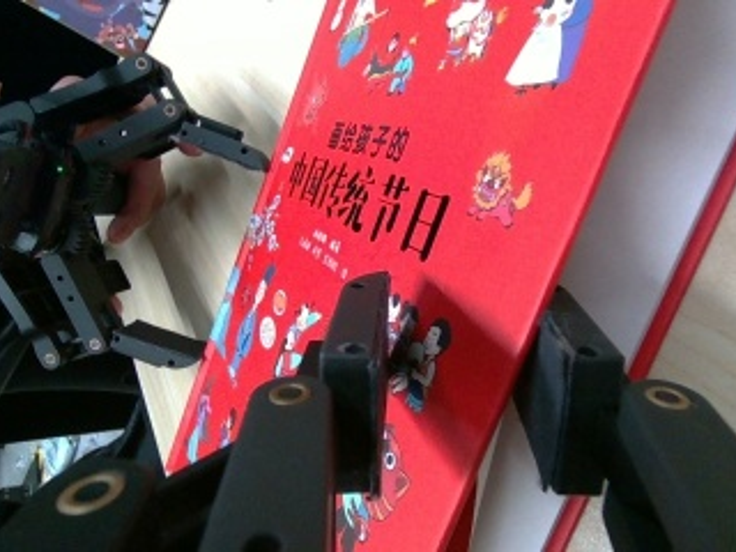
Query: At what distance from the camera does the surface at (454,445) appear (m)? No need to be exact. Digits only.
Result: 0.09
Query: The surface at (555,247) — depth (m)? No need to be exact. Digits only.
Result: 0.08
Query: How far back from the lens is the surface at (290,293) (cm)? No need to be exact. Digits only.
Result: 18
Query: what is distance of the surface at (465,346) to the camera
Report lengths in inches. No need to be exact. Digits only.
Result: 3
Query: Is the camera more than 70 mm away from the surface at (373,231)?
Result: yes
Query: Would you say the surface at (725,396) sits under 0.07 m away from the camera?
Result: no
